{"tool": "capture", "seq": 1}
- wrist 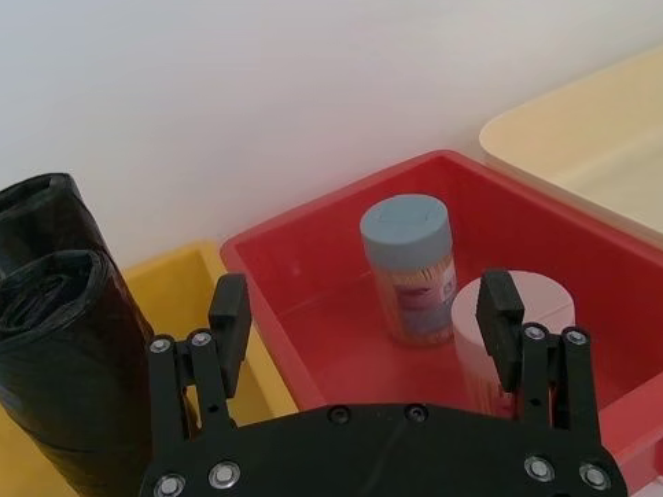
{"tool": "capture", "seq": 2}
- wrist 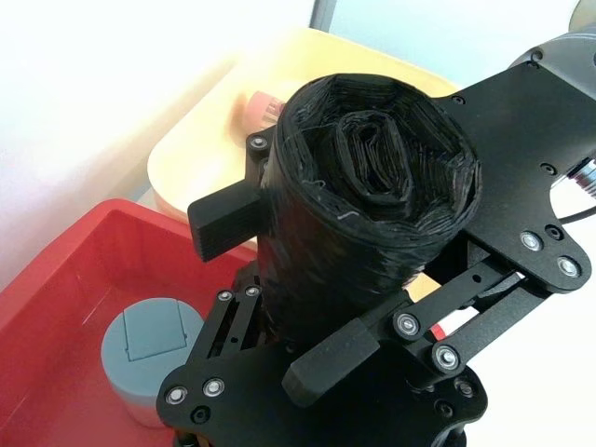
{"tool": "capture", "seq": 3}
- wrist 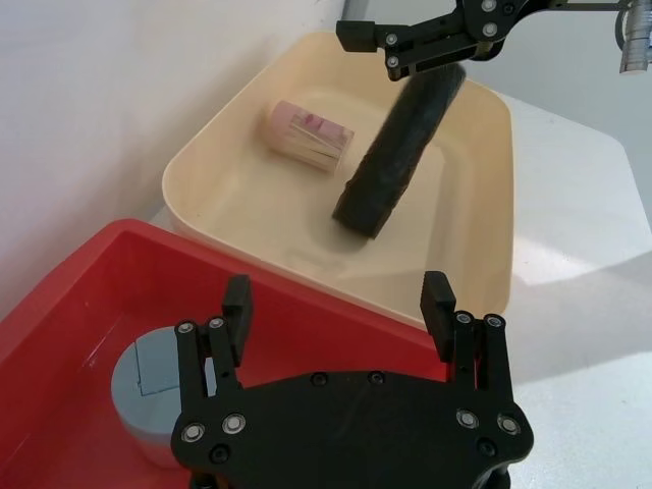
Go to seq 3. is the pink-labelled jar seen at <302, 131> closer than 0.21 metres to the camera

no

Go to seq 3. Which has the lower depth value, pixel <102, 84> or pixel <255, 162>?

Going with pixel <102, 84>.

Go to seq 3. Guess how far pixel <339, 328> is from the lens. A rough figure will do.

Pixel <339, 328> sits about 0.24 metres away.

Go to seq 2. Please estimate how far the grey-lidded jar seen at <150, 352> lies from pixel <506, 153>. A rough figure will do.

Roughly 0.16 metres.

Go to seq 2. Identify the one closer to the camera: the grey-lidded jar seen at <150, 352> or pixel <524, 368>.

Looks like the grey-lidded jar seen at <150, 352>.

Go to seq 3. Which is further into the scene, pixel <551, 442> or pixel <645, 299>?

Pixel <645, 299> lies farther out.

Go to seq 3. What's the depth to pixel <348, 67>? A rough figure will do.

Looks like 0.51 metres.

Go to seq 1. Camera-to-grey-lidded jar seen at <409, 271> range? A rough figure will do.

Roughly 0.30 metres.

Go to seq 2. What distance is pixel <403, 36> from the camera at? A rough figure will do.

It's about 0.62 metres away.

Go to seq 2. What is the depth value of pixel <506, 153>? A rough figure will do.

About 0.10 metres.

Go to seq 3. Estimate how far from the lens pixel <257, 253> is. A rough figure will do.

That's 0.34 metres.

